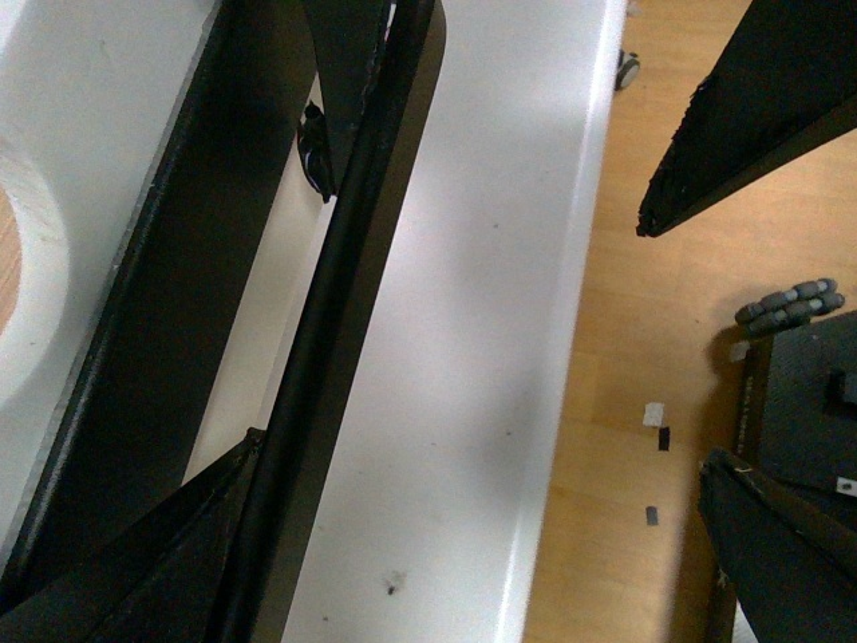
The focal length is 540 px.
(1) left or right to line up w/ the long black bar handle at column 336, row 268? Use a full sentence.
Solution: Compared with the jaws, the long black bar handle at column 336, row 268 is off to the left.
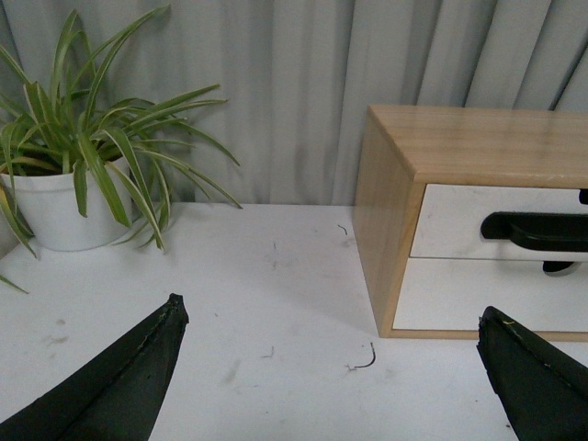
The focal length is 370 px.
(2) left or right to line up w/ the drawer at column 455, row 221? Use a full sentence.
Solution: Compared with the jaws, the drawer at column 455, row 221 is off to the right.
